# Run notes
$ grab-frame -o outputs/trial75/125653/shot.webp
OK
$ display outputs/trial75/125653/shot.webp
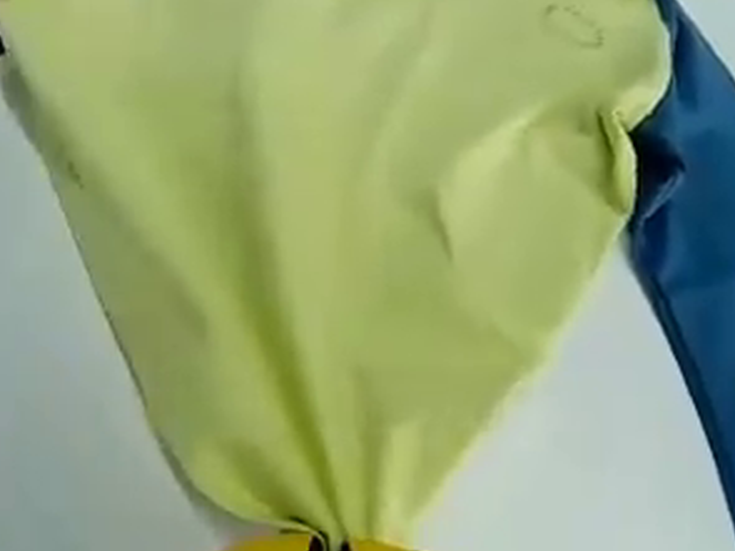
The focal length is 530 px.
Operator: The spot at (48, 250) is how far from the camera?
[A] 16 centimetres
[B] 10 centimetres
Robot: [A] 16 centimetres
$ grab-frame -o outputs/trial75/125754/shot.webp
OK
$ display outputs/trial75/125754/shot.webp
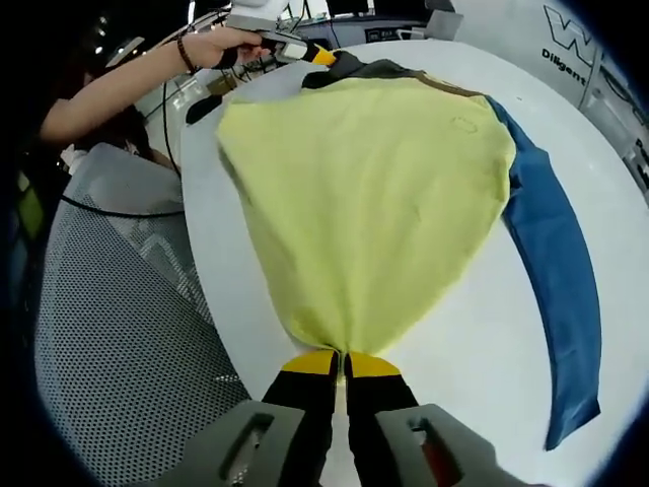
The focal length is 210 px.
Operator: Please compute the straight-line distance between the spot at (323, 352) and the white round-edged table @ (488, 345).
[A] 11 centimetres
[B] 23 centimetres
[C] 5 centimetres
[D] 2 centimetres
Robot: [A] 11 centimetres
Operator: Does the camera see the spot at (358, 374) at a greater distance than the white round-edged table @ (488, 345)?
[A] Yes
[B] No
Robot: [B] No
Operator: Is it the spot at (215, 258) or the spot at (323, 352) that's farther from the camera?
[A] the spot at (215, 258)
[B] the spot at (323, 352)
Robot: [A] the spot at (215, 258)
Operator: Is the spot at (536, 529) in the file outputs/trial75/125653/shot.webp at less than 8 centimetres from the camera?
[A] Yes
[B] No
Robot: [B] No
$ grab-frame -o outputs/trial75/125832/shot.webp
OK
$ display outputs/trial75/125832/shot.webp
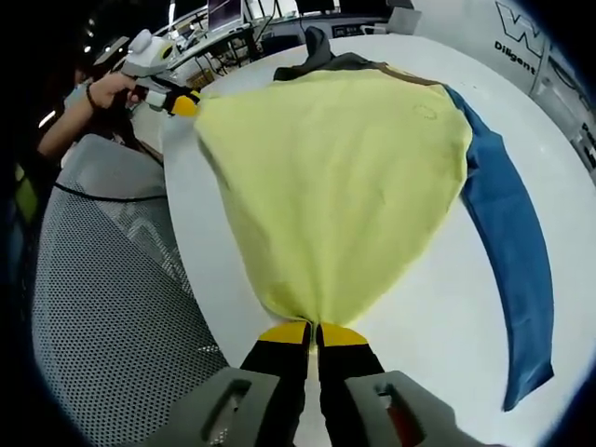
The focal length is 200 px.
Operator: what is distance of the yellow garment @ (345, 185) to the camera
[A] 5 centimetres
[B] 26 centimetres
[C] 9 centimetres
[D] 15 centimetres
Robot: [D] 15 centimetres
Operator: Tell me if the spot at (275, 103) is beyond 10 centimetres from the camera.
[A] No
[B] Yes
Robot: [B] Yes
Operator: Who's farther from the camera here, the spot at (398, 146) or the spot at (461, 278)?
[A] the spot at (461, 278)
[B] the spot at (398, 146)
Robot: [B] the spot at (398, 146)
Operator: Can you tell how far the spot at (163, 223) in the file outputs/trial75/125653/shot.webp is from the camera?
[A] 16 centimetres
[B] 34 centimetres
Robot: [A] 16 centimetres
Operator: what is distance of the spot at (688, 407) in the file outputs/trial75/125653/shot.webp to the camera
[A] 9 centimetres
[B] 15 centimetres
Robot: [B] 15 centimetres
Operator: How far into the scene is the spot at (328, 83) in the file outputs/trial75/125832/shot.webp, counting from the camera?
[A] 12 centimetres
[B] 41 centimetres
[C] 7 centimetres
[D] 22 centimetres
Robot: [D] 22 centimetres
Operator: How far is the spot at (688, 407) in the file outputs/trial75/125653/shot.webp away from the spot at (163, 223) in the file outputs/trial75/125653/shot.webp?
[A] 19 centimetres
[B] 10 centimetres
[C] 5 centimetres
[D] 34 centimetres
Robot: [A] 19 centimetres
